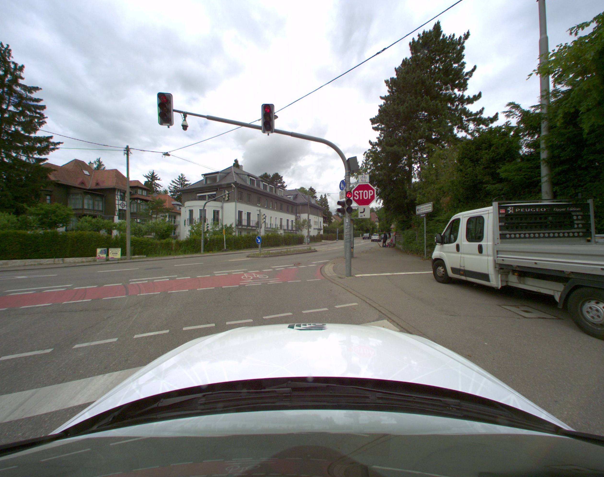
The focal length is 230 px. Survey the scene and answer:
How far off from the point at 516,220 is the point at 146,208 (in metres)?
55.4

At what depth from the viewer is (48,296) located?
20.6ft

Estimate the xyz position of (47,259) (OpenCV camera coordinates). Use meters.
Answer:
(-20.32, 1.66, 18.76)

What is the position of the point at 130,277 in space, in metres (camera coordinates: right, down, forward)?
(-6.81, 1.51, 9.34)

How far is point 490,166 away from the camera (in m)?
8.57

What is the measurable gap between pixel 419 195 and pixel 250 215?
29050mm

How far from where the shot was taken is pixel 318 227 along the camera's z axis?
217 ft

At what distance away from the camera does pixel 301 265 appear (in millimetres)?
12054

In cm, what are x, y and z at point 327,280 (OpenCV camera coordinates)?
(87, 145, 817)

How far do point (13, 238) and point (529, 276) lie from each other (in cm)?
3004

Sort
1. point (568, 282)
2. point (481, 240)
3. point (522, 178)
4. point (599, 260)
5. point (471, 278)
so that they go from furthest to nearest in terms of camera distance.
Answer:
point (522, 178) → point (471, 278) → point (481, 240) → point (568, 282) → point (599, 260)

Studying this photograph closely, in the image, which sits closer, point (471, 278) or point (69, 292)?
point (471, 278)

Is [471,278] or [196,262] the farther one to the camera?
[196,262]

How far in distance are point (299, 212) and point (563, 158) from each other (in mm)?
54360

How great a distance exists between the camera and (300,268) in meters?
11.0

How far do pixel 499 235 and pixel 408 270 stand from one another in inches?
196

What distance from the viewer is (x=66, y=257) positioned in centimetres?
1969

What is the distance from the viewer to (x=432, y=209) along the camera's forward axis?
1245 centimetres

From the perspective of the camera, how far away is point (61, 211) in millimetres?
26549

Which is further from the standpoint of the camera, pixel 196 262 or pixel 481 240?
pixel 196 262

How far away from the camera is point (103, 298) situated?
6.10 meters

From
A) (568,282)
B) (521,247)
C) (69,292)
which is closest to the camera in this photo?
(568,282)

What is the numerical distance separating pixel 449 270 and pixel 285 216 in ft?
145
